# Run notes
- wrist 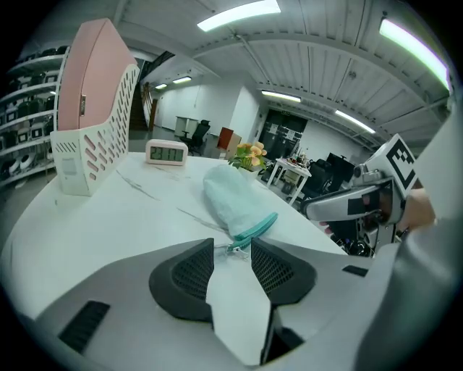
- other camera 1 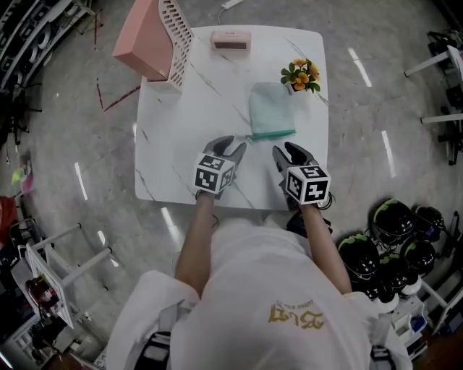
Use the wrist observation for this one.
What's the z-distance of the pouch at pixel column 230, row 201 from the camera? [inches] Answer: 8.3 inches
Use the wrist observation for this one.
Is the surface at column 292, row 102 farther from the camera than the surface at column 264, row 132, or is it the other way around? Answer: The surface at column 264, row 132
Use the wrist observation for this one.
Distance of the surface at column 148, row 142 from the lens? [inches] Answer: 10.7 inches
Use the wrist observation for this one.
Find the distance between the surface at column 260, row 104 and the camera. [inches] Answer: 138.2 inches
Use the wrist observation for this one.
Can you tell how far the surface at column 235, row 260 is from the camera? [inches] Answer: 5.4 inches
